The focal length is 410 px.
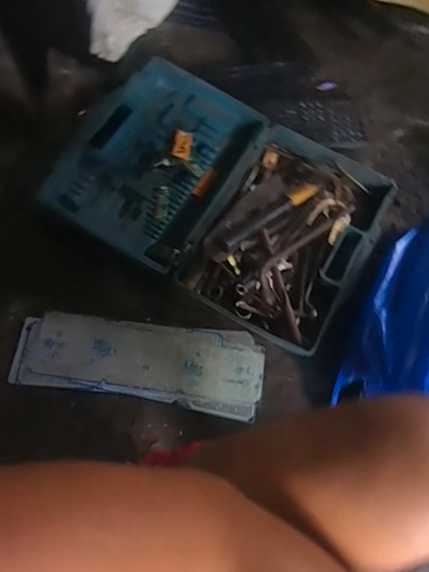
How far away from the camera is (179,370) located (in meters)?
0.747

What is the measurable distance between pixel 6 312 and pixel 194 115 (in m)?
0.562

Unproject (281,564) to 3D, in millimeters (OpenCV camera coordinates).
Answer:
(39, 162, 239)

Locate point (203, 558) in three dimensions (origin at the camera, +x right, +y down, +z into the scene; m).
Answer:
(-0.006, 0.145, 0.217)

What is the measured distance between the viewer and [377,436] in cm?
28.4

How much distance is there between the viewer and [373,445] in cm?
28.1

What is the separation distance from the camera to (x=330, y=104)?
969 mm

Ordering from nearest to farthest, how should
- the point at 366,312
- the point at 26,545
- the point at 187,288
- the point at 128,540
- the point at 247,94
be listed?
1. the point at 26,545
2. the point at 128,540
3. the point at 366,312
4. the point at 187,288
5. the point at 247,94

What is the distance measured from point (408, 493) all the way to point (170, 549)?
161mm

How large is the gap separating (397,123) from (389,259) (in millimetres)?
448

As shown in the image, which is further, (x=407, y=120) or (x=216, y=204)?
(x=407, y=120)

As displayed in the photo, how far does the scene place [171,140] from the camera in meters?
0.846

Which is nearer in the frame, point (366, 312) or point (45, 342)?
point (366, 312)

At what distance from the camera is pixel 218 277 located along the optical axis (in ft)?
2.568

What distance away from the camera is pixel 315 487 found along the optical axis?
0.281 m

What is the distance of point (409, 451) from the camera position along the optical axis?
0.888ft

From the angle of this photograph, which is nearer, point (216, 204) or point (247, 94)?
point (216, 204)

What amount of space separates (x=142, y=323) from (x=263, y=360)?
0.787ft

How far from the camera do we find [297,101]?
979 mm

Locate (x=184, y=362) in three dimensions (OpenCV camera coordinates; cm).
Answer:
(-5.5, 14.0, 75.2)

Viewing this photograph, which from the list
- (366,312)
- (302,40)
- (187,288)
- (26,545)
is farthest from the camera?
(302,40)

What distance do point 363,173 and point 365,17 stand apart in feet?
1.690

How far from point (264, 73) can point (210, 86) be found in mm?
176
